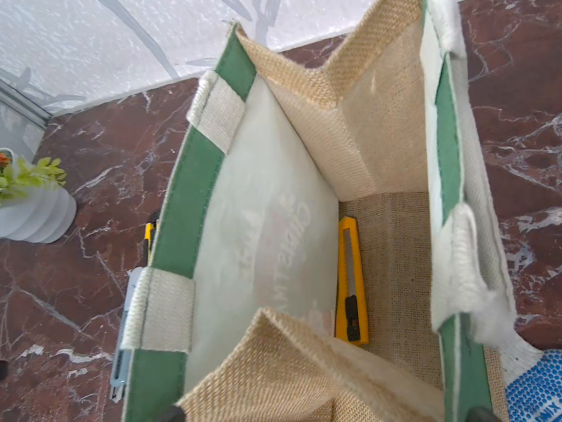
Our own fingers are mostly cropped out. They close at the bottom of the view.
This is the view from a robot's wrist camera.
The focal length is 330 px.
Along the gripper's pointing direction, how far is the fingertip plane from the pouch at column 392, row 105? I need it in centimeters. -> 19.1
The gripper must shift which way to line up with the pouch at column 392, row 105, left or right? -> right
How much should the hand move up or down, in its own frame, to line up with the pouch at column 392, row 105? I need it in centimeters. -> up 5.8
